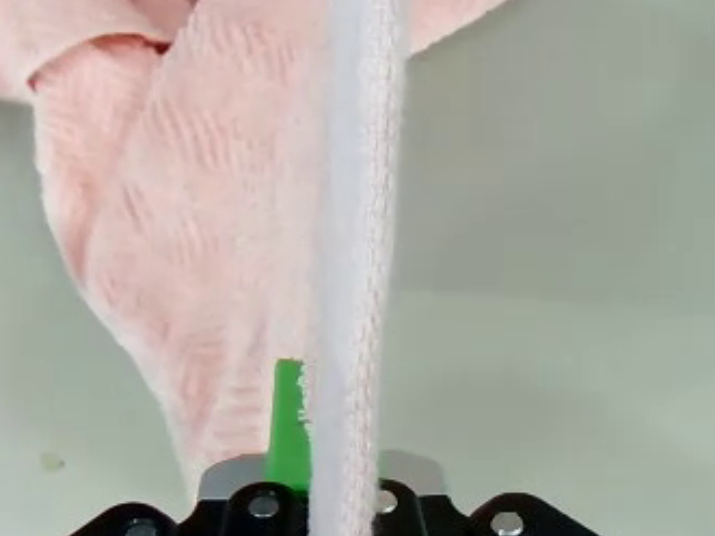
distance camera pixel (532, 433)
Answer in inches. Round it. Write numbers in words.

Twenty inches

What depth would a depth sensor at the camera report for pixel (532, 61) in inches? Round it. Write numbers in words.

Eighteen inches

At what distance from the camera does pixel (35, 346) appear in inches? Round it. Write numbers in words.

Twenty-one inches

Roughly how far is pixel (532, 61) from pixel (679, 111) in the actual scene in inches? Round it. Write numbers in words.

Four inches

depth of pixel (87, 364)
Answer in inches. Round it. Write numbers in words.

Twenty-one inches

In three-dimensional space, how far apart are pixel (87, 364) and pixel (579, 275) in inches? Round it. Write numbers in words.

Thirteen inches

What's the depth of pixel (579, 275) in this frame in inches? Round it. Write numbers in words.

Nineteen inches

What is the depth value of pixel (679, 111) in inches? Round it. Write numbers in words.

Eighteen inches

